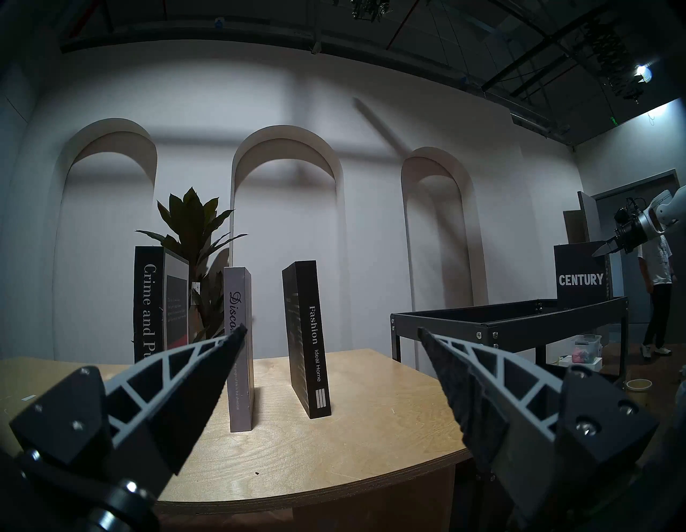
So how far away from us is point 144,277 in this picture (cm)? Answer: 33.0 cm
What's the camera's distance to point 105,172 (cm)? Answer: 159.6 cm
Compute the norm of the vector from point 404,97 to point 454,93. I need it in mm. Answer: 667 mm
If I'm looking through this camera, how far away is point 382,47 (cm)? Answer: 362.4 cm
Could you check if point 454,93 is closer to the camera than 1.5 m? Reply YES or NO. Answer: NO
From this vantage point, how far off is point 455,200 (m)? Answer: 2.454 m
